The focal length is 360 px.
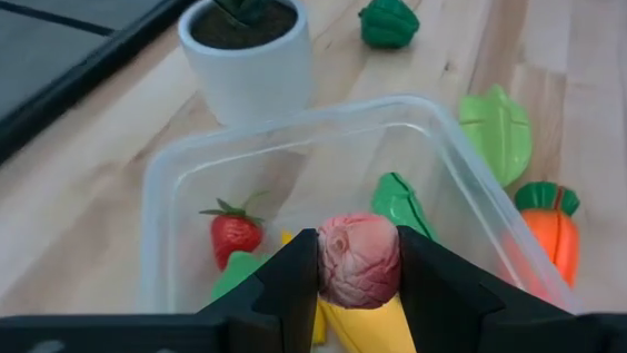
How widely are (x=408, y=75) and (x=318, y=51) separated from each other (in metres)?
0.093

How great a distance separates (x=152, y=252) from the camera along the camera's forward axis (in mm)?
159

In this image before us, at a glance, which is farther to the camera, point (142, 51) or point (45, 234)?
point (142, 51)

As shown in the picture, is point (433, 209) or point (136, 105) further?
point (136, 105)

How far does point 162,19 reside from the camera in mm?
396

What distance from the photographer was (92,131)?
306 mm

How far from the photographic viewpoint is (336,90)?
0.323 metres

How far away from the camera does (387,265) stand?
92 millimetres

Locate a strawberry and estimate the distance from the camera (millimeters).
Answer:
[235, 229], 204 millimeters

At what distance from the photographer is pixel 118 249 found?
0.779 feet

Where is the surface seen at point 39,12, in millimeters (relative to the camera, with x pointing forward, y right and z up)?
(2065, -1551, 925)

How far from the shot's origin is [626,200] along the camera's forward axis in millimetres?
237

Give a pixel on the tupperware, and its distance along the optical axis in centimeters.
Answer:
(457,156), 18.9 centimeters

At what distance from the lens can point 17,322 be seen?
0.036 metres

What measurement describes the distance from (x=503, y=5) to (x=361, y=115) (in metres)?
0.306

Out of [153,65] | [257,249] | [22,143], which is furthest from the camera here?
[153,65]

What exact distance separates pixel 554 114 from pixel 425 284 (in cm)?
28.3

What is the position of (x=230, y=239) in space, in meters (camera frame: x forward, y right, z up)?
(0.204, -0.047, -0.036)

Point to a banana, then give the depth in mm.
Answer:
(368, 331), 165 mm

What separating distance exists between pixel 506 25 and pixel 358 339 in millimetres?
362
